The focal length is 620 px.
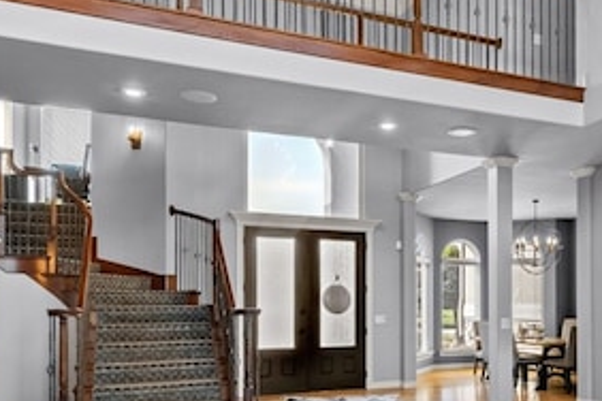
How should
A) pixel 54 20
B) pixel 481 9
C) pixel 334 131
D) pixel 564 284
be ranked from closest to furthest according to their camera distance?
1. pixel 54 20
2. pixel 334 131
3. pixel 481 9
4. pixel 564 284

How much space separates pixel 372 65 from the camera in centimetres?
501

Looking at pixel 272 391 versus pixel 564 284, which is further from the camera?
pixel 564 284

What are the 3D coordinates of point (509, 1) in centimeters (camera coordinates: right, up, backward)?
(227, 212, -684)

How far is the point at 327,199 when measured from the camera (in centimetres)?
954

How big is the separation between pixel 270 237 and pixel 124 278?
2.05 metres

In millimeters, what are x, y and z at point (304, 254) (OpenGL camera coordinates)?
(82, -801, -8978)

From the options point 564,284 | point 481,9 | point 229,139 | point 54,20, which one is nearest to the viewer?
point 54,20

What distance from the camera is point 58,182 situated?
299 inches

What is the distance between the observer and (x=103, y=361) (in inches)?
242

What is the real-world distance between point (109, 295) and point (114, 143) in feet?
7.46

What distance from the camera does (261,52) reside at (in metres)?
4.80

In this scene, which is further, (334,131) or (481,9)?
(481,9)

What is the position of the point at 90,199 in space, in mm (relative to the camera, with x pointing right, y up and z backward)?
(-2525, -60, -8471)

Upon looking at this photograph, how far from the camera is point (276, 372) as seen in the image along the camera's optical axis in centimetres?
856

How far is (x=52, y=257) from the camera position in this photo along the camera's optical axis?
6.56m

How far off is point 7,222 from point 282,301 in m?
3.35

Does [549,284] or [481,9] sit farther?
[549,284]

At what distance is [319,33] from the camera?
30.4ft

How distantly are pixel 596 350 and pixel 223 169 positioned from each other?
17.6ft

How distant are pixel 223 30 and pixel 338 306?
5114mm

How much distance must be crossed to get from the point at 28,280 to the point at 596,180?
6.37 m

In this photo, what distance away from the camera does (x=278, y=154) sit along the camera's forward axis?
9.38 meters
